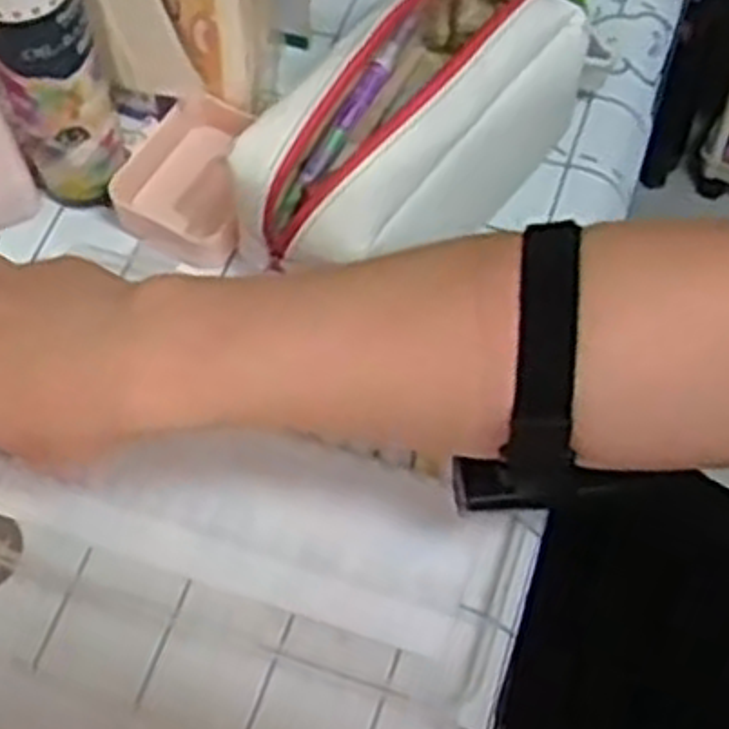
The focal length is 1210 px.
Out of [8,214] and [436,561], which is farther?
[8,214]

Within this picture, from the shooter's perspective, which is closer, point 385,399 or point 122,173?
point 385,399

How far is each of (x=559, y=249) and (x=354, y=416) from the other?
0.312 feet

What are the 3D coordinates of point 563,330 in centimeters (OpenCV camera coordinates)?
(6.8, -1.1, 41.5)

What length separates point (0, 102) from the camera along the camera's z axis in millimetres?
566

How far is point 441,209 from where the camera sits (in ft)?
2.05

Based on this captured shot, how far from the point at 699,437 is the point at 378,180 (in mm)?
184

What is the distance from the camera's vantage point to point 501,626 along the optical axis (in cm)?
53.3

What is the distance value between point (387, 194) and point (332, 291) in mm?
107

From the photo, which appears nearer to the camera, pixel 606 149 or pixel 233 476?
pixel 233 476

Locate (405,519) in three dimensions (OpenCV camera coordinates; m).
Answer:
(0.018, 0.070, 0.545)

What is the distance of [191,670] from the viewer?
0.52 meters

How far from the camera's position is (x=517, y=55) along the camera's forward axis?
569mm

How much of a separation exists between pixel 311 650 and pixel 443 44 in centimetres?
33.6

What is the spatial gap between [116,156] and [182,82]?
0.05 metres

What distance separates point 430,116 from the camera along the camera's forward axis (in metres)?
0.54

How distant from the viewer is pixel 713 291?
40.7 centimetres

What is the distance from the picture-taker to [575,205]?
646 mm

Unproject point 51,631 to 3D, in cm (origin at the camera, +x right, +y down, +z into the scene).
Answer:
(-13.7, 11.7, 52.1)

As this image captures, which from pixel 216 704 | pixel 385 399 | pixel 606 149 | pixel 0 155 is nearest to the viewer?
pixel 385 399

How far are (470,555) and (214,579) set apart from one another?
114 millimetres

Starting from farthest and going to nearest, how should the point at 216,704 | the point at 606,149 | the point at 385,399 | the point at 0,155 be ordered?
the point at 606,149 → the point at 0,155 → the point at 216,704 → the point at 385,399

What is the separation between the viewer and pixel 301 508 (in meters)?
0.55
